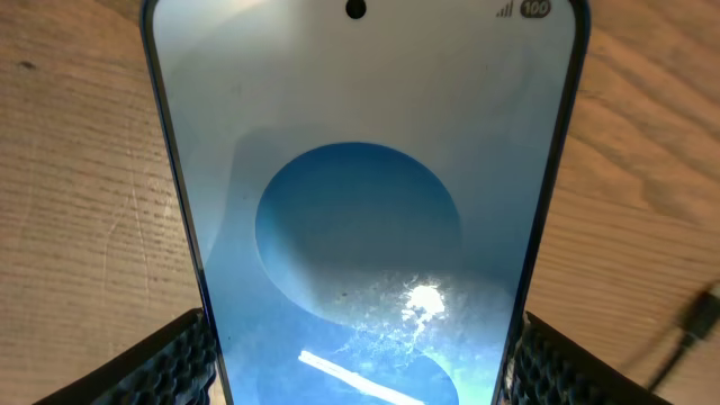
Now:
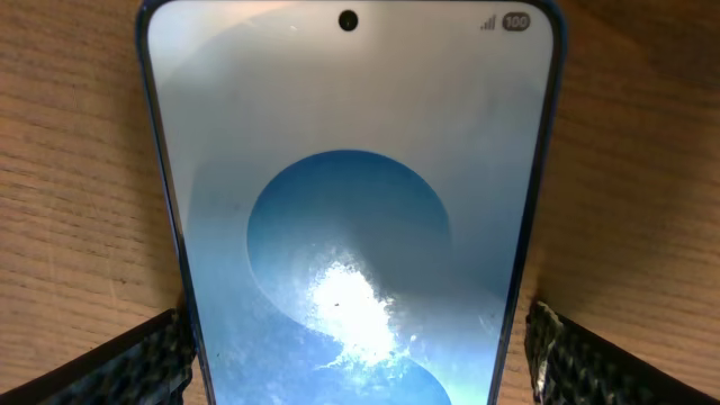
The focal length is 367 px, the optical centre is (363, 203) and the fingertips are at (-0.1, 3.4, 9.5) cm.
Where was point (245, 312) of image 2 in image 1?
[256, 299]
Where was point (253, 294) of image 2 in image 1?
[263, 282]
